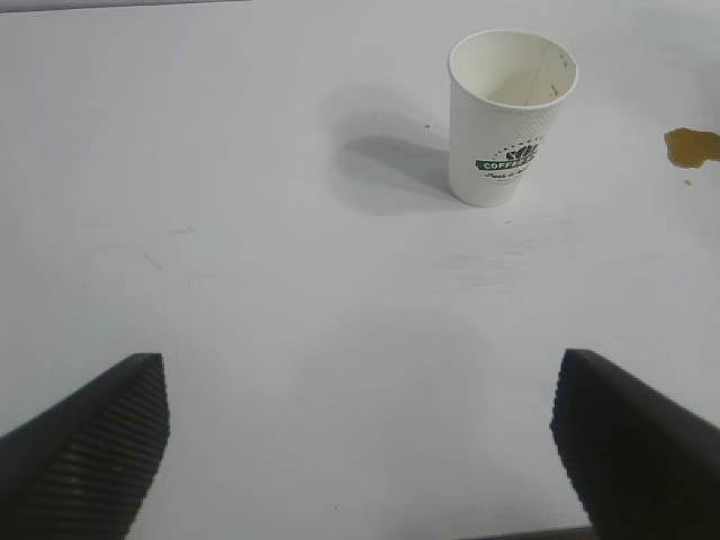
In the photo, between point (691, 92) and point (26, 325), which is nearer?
point (26, 325)

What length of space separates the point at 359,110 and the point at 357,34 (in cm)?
11.8

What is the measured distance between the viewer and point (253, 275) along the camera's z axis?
0.424 m

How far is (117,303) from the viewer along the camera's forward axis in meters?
0.409

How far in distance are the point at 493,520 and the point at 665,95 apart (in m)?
0.429

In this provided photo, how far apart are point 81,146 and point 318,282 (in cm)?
25.2

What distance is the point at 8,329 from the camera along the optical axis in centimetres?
39.5

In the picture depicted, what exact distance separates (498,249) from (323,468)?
206 mm

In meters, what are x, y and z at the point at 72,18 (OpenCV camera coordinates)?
(-0.307, -0.246, 0.612)

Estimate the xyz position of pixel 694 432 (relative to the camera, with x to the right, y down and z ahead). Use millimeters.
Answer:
(49, 26, 87)

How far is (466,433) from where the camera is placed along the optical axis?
35.5 cm

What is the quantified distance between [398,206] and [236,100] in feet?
0.638

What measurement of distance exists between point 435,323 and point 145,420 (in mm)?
304

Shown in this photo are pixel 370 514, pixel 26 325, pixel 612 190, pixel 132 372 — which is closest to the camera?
pixel 132 372

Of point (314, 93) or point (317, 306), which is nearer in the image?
point (317, 306)

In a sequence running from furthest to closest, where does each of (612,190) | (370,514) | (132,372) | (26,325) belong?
1. (612,190)
2. (26,325)
3. (370,514)
4. (132,372)

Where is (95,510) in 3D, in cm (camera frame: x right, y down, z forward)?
(-4.4, 4.1, 9.4)

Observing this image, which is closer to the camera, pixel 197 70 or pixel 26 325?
pixel 26 325

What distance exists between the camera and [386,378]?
0.377 meters

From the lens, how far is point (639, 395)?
0.099 metres

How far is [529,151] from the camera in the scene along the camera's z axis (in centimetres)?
41.0

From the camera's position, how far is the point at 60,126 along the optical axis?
20.30 inches

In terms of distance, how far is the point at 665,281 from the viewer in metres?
0.424
